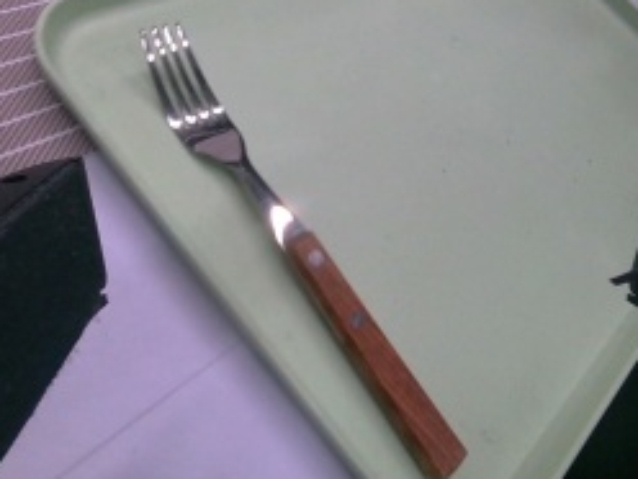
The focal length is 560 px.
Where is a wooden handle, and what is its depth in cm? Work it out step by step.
Position in the image: (430, 439)
Edge pixels: (295, 237), (452, 473)
Apparent size = sqrt((452 - 295)^2 + (473 - 237)^2) = 283 px
Actual size: about 10.0 cm
Distance = focal length * actual size / apparent size = 560 * 10.0 / 283 = 19.8 cm
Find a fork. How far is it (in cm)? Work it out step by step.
Position in the image: (199, 119)
Edge pixels: (144, 30), (445, 477)
Apparent size = sqrt((445 - 144)^2 + (477 - 30)^2) = 539 px
Actual size: about 21.6 cm
Distance = focal length * actual size / apparent size = 560 * 21.6 / 539 = 22.4 cm
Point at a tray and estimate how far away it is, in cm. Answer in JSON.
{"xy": [464, 99], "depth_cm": 30.0}
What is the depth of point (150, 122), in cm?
22.3
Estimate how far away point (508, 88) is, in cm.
31.8
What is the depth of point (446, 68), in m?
0.31
